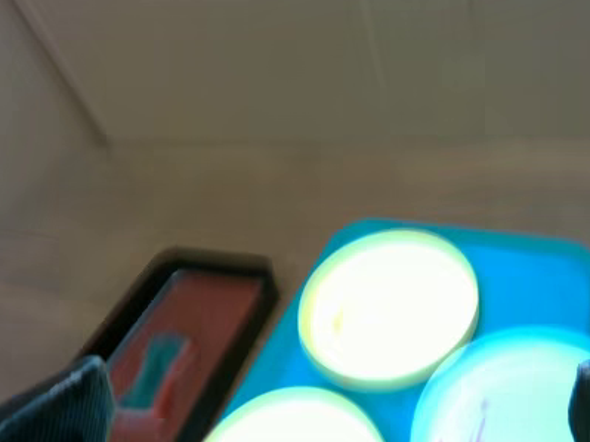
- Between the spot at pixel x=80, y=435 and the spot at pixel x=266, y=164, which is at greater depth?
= spot at pixel x=266, y=164
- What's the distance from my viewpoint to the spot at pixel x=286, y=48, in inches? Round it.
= 28
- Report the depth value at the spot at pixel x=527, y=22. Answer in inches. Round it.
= 21
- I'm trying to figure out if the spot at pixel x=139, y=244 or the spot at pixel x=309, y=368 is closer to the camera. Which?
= spot at pixel x=309, y=368
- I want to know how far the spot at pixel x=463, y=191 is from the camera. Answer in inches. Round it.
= 23
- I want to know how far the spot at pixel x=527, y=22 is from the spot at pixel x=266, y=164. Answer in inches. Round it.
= 18
